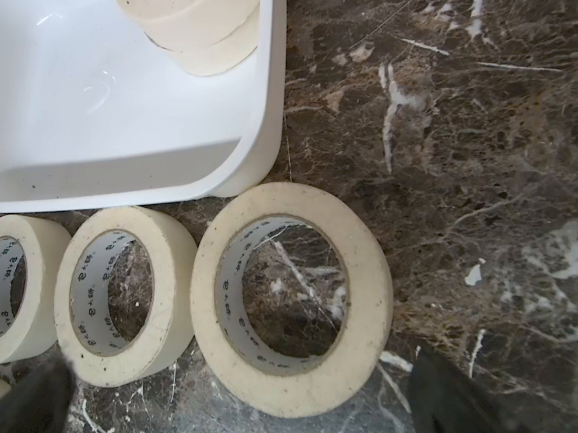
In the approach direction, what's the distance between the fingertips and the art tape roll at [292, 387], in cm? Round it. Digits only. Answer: 5
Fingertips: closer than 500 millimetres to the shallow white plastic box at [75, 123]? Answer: yes
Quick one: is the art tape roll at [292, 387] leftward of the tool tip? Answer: no
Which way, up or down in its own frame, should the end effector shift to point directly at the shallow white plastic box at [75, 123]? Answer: down
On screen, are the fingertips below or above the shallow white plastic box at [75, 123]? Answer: below
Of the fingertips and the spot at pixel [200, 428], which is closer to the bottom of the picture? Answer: the spot at pixel [200, 428]
